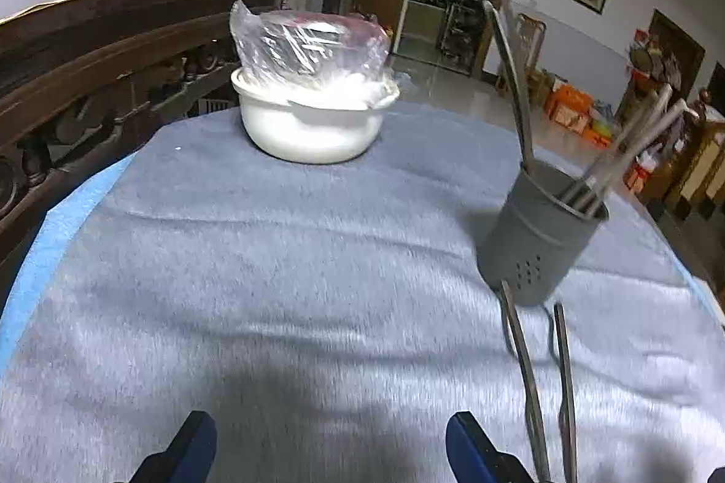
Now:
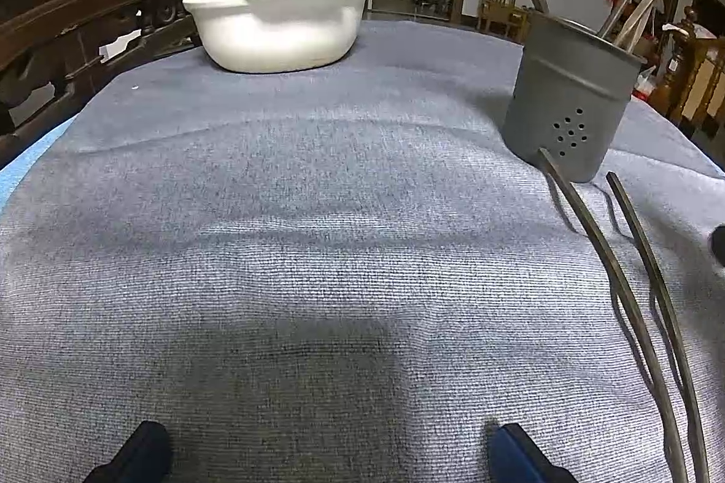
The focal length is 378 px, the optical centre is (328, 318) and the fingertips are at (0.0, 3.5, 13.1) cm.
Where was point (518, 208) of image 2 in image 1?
[471, 332]
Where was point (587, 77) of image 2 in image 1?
[547, 232]
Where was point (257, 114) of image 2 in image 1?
[285, 215]
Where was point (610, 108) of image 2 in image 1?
[563, 256]
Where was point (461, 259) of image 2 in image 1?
[416, 376]
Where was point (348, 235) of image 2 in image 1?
[343, 348]
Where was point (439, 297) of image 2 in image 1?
[397, 401]
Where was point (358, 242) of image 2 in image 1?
[349, 356]
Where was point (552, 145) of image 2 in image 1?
[512, 279]
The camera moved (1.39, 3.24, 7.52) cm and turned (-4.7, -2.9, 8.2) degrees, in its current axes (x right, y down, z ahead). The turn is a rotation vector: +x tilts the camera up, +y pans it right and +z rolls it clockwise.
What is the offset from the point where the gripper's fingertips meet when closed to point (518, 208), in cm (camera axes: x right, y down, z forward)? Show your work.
Match in image 1: (471, 332)
Lens distortion: too large to triangulate
Depth by eye ≈ 17.5 cm
Right of the camera ≈ 10.0 cm
Down from the camera ≈ -5.8 cm
Offset = (right, down, depth) - fingertips = (10.0, -5.8, 17.5) - (0.0, 3.5, 13.1) = (10.0, -9.3, 4.4) cm
Would closing now pinch that exact spot? no
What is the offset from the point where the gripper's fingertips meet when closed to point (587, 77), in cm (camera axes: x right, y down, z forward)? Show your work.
Match in image 1: (547, 232)
Lens distortion: too large to triangulate
Depth by eye ≈ 13.7 cm
Right of the camera ≈ 14.1 cm
Down from the camera ≈ -13.2 cm
Offset = (right, down, depth) - fingertips = (14.1, -13.2, 13.7) - (0.0, 3.5, 13.1) = (14.1, -16.7, 0.6) cm
Would closing now pinch that exact spot? no
